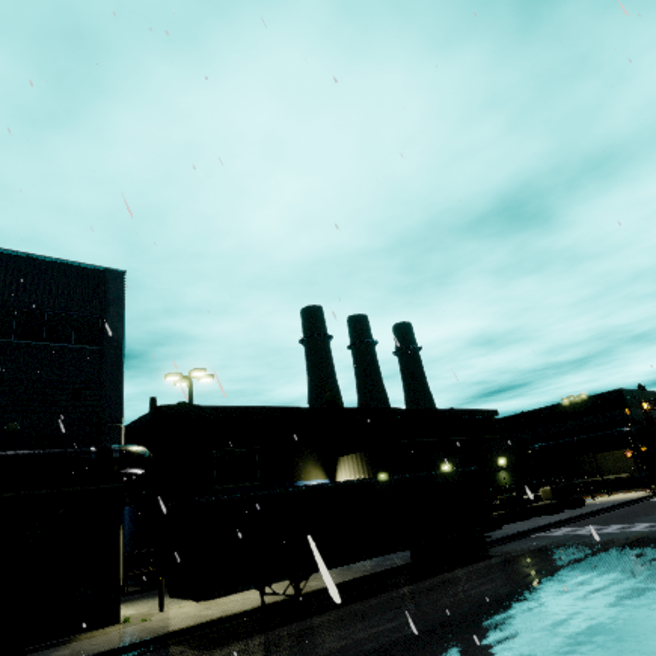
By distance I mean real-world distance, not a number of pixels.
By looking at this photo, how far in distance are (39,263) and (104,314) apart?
3.59 m

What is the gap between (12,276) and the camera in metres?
20.1

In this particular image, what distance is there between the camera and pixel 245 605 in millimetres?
18670

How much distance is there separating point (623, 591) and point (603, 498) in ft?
130

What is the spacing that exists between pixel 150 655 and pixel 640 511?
3290 centimetres

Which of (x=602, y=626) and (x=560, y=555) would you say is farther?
(x=560, y=555)

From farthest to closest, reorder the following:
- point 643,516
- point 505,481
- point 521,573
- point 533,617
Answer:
point 505,481 → point 643,516 → point 521,573 → point 533,617

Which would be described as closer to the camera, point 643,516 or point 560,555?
point 560,555

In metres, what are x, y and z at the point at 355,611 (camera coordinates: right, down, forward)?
(0.80, 9.18, 16.42)

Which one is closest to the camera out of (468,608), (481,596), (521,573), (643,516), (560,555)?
(468,608)

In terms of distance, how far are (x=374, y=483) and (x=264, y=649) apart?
8.15 meters

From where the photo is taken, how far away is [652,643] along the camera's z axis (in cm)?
1010

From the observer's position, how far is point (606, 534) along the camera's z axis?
84.8 feet

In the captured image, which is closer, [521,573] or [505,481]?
[521,573]

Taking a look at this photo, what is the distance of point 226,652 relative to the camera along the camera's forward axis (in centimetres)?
1364

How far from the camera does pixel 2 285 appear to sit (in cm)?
1970

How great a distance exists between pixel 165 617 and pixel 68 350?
37.2 ft

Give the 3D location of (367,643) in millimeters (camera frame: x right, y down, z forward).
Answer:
(915, 7850, 12689)

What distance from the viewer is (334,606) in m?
17.6

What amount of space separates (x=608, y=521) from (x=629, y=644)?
2505 centimetres

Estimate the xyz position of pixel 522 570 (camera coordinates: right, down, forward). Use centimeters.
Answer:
(729, 915, 1937)

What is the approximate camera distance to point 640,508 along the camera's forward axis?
3637 cm

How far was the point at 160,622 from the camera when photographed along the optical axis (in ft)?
58.2
